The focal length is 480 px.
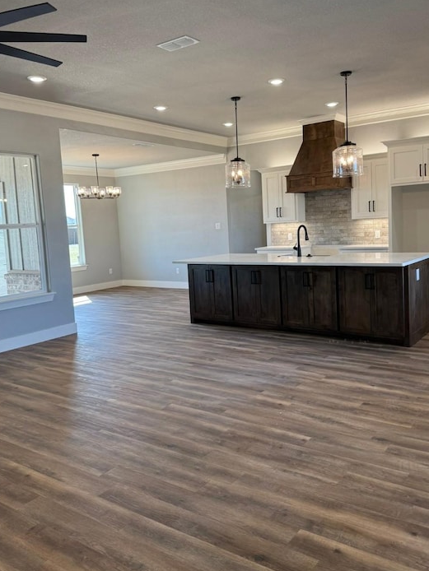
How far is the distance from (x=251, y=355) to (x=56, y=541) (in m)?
2.88

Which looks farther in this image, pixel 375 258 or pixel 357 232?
pixel 357 232

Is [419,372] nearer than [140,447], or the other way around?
[140,447]

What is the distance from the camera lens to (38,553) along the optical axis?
209cm

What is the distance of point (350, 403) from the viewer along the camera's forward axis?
346 cm

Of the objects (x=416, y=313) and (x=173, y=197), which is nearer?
(x=416, y=313)

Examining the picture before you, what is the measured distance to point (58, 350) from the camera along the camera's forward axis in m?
5.56

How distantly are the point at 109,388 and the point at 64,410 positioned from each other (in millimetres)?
500

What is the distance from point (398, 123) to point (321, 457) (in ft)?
19.4

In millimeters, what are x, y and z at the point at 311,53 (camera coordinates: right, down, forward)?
(901, -2149, 4374)

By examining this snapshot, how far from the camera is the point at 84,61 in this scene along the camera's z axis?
436 centimetres

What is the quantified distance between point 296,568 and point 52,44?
4056 millimetres

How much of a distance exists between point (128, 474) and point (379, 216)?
19.1ft

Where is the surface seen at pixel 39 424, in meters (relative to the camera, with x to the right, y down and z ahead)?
(-1.23, 0.97, 3.46)

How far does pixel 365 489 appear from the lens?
240cm

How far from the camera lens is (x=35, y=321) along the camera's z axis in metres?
5.93

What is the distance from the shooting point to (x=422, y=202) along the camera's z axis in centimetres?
706

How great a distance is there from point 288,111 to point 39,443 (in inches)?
218

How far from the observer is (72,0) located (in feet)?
10.4

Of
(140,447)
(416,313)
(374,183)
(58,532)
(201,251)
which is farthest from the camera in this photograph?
(201,251)

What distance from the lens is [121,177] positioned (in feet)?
36.3

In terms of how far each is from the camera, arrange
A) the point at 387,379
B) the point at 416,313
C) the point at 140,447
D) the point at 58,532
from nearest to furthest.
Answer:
1. the point at 58,532
2. the point at 140,447
3. the point at 387,379
4. the point at 416,313

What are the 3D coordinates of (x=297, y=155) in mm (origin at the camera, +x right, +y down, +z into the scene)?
(1340, -2090, 7667)
